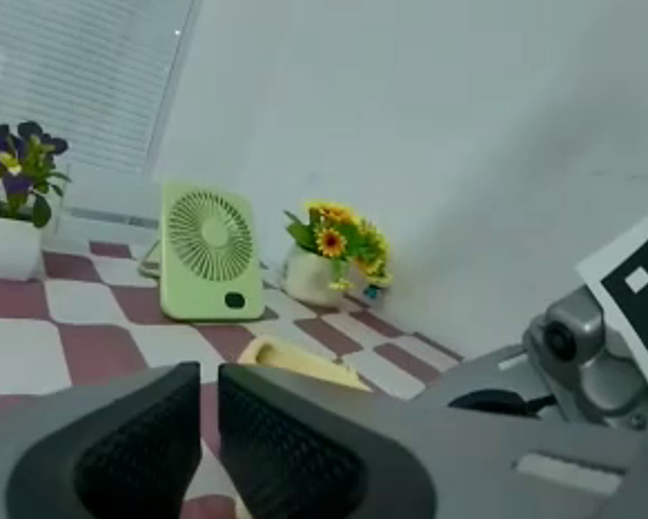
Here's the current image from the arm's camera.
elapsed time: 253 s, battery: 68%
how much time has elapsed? 253 seconds have elapsed.
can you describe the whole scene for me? a light green fan stands on a checkered cloth between two potted flower plants, one with purple blooms and one with yellow ones. a pale wall and a window with blinds are behind them. dark gripper jaws fill the bottom of the view, with a grey mechanical part and a black and white marker on the right.
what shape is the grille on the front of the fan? the grille is round.
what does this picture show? it's a gripper's view of a checkered surface with a small green fan and a couple of potted flowers near a pale wall.
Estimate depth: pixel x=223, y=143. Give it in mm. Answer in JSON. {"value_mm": 884}
